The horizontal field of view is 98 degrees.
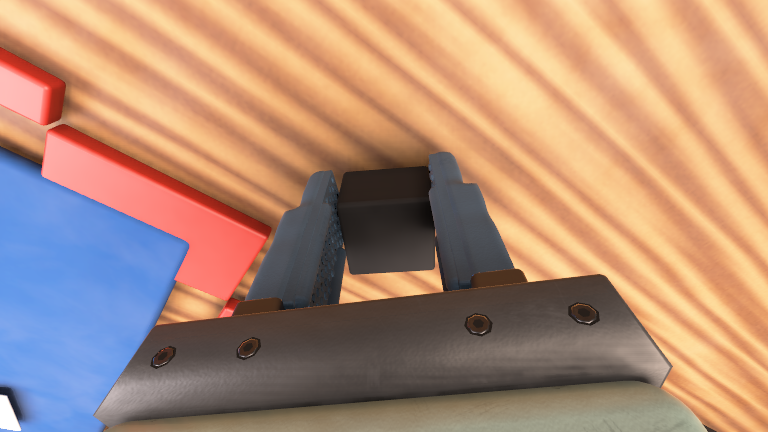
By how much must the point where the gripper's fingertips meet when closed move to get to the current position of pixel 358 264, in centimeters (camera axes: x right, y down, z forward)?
(-1.2, 3.4, 0.0)

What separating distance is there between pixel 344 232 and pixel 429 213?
0.037 metres

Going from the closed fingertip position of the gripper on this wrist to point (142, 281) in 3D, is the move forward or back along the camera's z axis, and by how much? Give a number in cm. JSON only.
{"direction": "forward", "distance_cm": 3.4}

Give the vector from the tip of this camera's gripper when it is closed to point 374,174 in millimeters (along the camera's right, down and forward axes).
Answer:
(-5, -7, 0)

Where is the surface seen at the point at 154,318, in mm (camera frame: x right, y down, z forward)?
(-142, 63, 208)

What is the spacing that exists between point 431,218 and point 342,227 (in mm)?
37

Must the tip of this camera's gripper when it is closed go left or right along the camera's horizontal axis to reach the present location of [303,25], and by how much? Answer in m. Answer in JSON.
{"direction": "left", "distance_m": 0.031}

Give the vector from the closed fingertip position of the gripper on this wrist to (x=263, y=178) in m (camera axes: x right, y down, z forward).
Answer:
(-0.059, -0.006, 0.010)

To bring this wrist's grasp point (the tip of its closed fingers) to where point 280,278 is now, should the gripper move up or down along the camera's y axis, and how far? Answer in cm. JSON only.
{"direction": "down", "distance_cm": 3.0}

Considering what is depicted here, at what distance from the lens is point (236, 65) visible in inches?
5.28

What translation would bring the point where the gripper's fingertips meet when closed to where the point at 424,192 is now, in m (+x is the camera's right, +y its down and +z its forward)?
(0.016, 0.003, -0.016)

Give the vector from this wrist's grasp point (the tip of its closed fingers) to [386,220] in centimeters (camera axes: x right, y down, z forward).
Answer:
(0.0, 1.4, -1.4)

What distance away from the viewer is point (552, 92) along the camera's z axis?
13.9cm

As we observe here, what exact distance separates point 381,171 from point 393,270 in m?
0.046

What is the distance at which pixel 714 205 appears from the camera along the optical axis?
0.169m

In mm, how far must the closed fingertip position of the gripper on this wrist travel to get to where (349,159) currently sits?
22

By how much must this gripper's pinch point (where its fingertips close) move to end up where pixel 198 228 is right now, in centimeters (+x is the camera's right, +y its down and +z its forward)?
(-9.3, 1.8, 1.5)

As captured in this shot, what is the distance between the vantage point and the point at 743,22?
124 mm

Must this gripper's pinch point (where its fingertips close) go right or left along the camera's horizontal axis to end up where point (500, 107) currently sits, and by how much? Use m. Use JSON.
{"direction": "right", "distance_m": 0.049}

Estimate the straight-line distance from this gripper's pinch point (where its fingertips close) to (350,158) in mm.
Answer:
22
